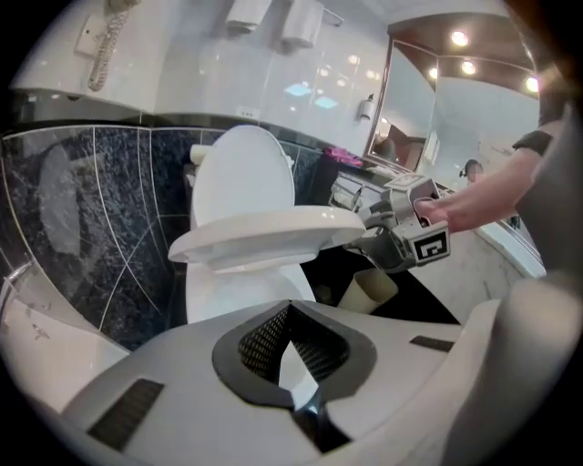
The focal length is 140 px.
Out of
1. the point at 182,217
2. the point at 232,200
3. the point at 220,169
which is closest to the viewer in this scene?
the point at 220,169

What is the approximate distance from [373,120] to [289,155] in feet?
2.153

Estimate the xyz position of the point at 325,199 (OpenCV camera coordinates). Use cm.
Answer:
(18.8, -16.1, 68.6)

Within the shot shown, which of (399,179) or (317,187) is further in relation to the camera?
(317,187)

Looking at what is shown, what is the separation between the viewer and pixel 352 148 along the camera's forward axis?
29.51 inches

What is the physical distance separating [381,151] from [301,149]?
1.912 feet

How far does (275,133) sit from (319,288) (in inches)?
39.60

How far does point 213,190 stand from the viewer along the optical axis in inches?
15.79

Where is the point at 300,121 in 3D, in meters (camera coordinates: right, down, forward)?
(0.054, -0.537, 0.568)

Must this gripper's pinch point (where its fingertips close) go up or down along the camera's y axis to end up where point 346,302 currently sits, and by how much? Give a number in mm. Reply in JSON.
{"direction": "down", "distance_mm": 358}

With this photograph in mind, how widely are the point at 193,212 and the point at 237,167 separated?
206 mm

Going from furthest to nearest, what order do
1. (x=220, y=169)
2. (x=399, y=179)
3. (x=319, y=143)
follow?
(x=319, y=143), (x=220, y=169), (x=399, y=179)

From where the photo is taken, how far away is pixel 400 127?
0.666m

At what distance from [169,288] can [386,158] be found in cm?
159.7

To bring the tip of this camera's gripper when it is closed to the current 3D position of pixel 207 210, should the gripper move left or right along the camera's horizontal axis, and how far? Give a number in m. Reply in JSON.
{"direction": "left", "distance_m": 0.275}

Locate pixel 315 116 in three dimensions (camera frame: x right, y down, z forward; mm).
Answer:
(135, -581, 576)

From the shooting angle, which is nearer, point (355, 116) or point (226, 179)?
point (226, 179)

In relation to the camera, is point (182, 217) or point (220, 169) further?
point (182, 217)

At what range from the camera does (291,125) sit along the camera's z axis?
565 mm

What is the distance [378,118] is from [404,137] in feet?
0.786

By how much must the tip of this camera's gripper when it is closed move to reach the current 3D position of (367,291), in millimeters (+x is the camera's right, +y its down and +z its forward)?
(509, 348, 684)

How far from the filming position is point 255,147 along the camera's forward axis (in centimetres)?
41.2

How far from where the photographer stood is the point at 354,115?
0.626 meters

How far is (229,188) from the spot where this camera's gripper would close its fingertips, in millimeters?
422

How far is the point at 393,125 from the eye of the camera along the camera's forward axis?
2.204 feet

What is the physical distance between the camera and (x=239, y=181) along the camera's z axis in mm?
430

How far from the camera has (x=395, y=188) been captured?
0.633 ft
